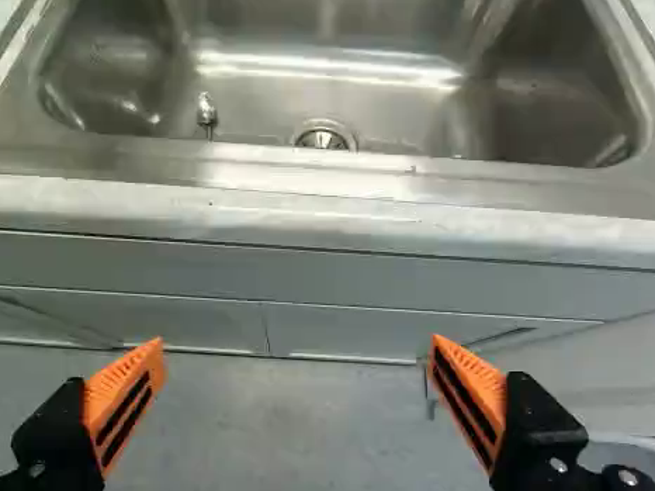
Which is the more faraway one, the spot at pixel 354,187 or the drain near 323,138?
drain near 323,138
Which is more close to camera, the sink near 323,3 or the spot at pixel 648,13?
spot at pixel 648,13
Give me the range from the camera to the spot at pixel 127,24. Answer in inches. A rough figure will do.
16
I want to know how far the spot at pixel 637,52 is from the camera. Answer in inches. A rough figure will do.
14
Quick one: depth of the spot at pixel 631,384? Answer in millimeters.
461
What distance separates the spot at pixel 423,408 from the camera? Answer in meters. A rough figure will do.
1.01
